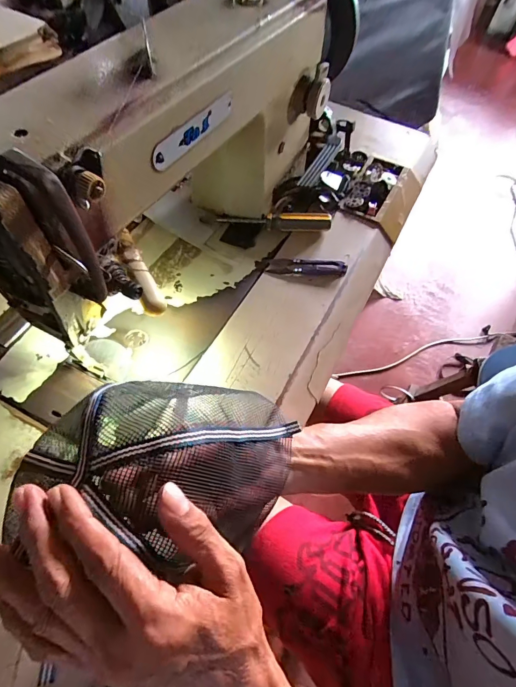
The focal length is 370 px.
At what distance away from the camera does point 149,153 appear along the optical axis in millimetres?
265

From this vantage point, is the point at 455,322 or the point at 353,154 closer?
the point at 353,154

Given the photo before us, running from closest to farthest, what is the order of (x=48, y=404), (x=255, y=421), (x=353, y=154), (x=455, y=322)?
(x=255, y=421) < (x=48, y=404) < (x=353, y=154) < (x=455, y=322)

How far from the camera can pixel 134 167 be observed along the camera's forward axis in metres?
0.259

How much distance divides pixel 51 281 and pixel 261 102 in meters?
0.276

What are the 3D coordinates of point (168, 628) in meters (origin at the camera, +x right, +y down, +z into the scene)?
(-0.040, 0.129, 0.170)

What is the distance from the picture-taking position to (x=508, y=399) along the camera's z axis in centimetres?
32.1

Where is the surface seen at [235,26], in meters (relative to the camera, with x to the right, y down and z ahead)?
(-0.020, -0.284, 0.338)

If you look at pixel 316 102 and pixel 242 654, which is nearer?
pixel 242 654

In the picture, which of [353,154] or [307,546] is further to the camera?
[353,154]

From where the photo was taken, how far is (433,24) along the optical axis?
1106 mm

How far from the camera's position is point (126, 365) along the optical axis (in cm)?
38.8

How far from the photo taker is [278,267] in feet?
1.531

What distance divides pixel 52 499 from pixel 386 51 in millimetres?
1343

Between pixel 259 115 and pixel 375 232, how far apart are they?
0.226 m

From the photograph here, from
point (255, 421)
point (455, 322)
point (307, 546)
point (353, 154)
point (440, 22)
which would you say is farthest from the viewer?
point (455, 322)

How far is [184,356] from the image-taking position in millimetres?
400

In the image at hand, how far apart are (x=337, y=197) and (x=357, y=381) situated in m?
0.815

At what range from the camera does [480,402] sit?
358 millimetres

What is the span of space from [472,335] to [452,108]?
4.792 ft

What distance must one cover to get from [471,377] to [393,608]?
0.709 meters

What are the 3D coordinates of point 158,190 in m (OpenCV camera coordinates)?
(-0.075, -0.115, 0.286)

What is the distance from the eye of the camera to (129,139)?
24.5 cm
